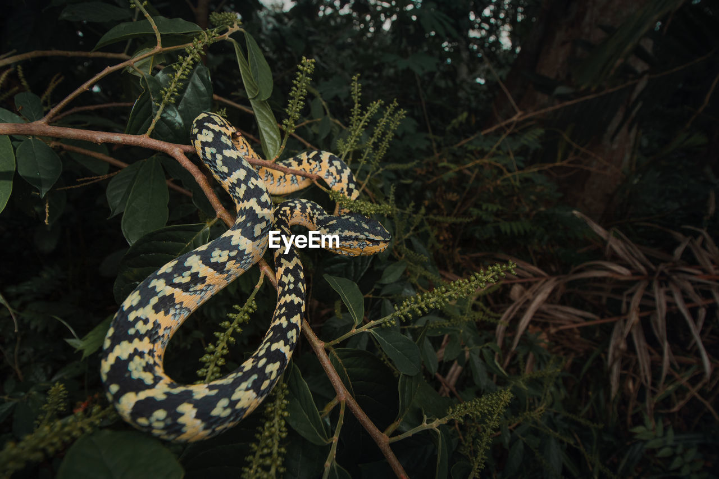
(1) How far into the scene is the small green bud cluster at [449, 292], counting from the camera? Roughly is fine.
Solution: 0.21 meters
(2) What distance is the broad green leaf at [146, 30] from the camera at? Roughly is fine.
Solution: 0.25 meters
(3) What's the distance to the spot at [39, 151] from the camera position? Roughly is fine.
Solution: 0.25 meters
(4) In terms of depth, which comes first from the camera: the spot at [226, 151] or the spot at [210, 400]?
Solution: the spot at [210, 400]
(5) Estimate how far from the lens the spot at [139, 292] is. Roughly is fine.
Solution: 0.24 meters
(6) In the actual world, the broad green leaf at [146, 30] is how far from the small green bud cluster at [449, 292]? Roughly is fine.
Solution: 0.26 meters
